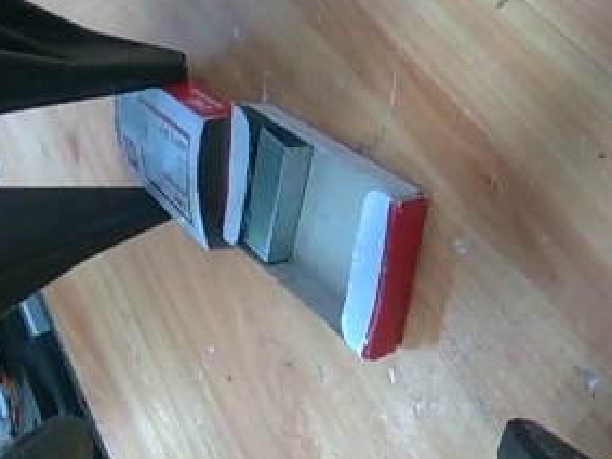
**Question:** How far is the point at x=440, y=57 from where the picture was taken (metres)?
**Answer:** It's about 0.170m away.

**Question:** From where this photo was taken, how far away is the point at x=187, y=416 (metres)?
**Answer:** Estimated at 0.307m.

**Question:** Please report the distance between the lens and the point at x=433, y=48. [metres]
**Answer:** It's about 0.172m away.

**Question:** Checking: how far is the point at x=440, y=57 from the point at x=310, y=423 (metres)?
**Answer:** Roughly 0.109m.

**Question:** The point at x=468, y=412 and the point at x=1, y=252: which one is nearer to the camera?
**Answer:** Pretty sure it's the point at x=468, y=412.

**Question:** Tell me the distance between the point at x=1, y=252 and the point at x=468, y=412. [metres]
**Answer:** It comes to 0.138m.

